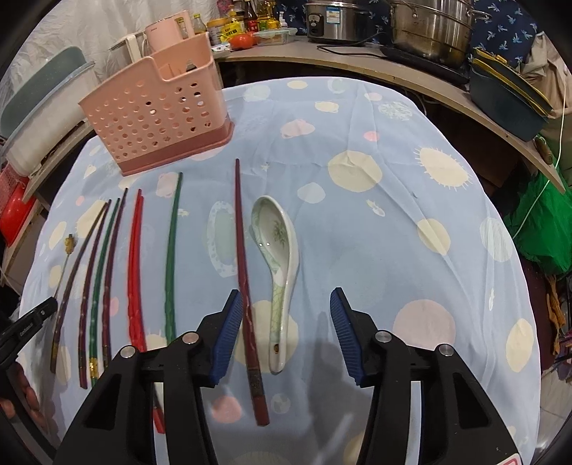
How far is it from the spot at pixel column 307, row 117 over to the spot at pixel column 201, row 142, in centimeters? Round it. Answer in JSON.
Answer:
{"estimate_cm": 14}
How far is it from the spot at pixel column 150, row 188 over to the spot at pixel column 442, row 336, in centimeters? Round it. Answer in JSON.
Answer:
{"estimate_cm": 32}
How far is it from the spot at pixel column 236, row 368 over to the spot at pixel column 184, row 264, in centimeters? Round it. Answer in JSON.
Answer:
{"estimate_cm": 9}
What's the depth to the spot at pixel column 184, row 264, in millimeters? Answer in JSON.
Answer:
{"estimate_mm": 166}
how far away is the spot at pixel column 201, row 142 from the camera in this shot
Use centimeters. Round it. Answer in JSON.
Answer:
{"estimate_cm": 24}
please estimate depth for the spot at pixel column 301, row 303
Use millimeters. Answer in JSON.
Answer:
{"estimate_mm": 141}
